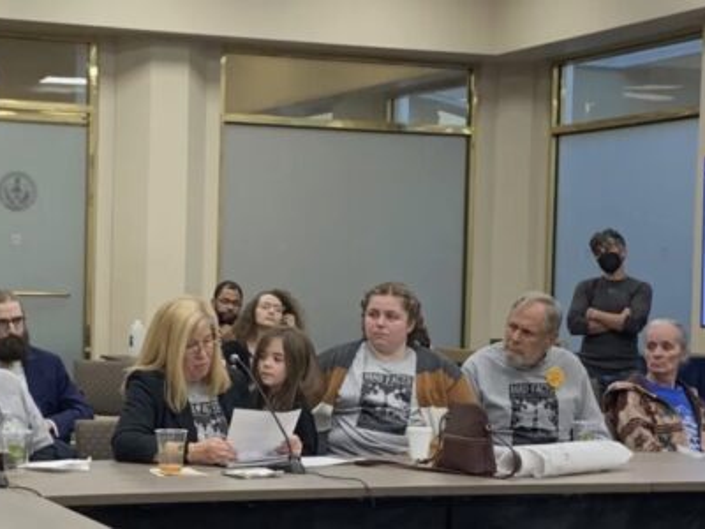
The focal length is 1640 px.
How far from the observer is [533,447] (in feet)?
16.2

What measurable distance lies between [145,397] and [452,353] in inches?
219

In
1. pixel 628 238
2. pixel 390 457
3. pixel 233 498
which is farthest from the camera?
pixel 628 238

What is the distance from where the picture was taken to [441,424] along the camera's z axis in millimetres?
5083

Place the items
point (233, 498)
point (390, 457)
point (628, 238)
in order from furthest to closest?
1. point (628, 238)
2. point (390, 457)
3. point (233, 498)

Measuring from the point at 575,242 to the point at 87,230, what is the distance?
3.42 m

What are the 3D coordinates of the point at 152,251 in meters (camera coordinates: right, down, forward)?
(-1.34, -0.09, 11.01)

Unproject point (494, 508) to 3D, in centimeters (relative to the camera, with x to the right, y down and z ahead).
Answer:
(41, 70, 474)

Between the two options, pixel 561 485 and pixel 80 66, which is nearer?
pixel 561 485

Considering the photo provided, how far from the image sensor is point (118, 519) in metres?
4.27

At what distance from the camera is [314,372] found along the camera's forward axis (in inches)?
207

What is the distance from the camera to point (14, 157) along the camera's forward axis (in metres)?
11.1

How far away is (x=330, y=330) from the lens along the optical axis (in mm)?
11804

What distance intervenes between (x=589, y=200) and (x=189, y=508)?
24.4 feet

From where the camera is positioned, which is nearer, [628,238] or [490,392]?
[490,392]

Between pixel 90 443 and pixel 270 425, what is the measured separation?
2.60 ft

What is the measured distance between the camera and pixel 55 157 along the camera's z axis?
11179 millimetres

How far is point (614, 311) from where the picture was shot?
31.0 ft

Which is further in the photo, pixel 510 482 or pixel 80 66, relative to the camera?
pixel 80 66

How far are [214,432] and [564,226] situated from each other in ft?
22.9

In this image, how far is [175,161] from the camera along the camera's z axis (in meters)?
11.1

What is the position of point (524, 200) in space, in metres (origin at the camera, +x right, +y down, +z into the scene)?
(1.25, -0.47, 11.96)

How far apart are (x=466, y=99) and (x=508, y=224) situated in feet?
3.18
